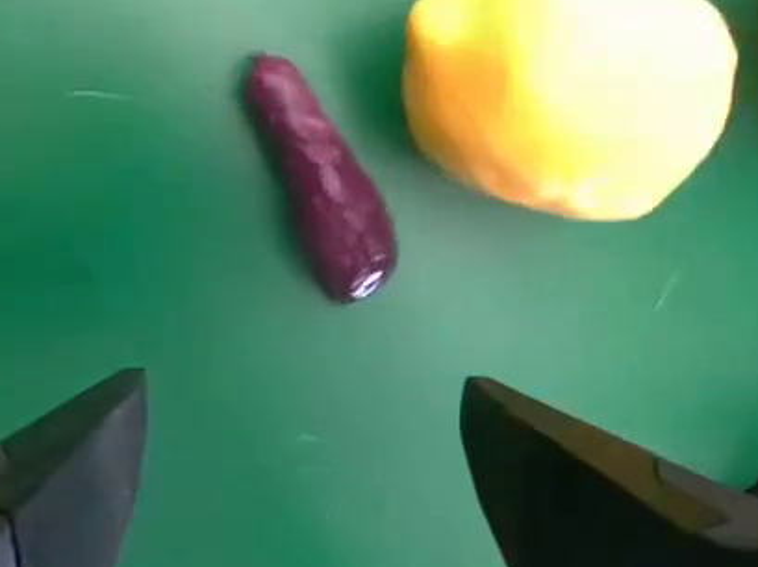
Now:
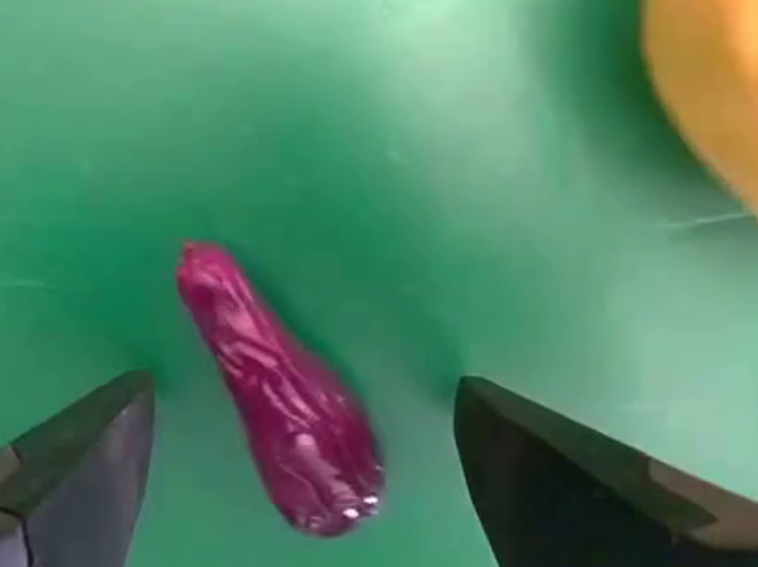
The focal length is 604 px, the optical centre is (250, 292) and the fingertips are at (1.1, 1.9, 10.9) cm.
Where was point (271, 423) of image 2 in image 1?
[324, 187]
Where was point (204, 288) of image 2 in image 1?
[274, 84]
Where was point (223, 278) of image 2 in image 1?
[289, 79]
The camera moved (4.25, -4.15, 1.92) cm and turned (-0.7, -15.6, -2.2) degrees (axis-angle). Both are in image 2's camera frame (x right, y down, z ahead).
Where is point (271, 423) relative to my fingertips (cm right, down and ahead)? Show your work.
In image 1: (324, 187)
Lens distortion: small
With the camera's turn undone = (324, 187) rotated by (0.7, 15.6, 2.2) degrees = (506, 178)
Parallax in y = 178 - 423 = -245 px
Pixels from centre = 178 - 292 = -114 px
Depth = (focal length * move down - pixels from centre * move ahead) / parallax = (604 * (-4.15) - (-114) * 1.92) / (-245) = (-2506.6 - (-218.88)) / (-245) = -2287.72 / (-245) = 9.3 cm
Right of the camera = (x - centre x) * depth / focal length = (271 - 250) * 9.3 / 604 = 0.3 cm
Down from the camera = (y - centre y) * depth / focal length = (423 - 292) * 9.3 / 604 = 2.0 cm
From the fingertips = (right, down, depth) - fingertips = (0.3, 2.0, 9.3) - (1.1, 1.9, 10.9) = (-0.8, 0.1, -1.6) cm
Would closing now pinch that exact spot? yes
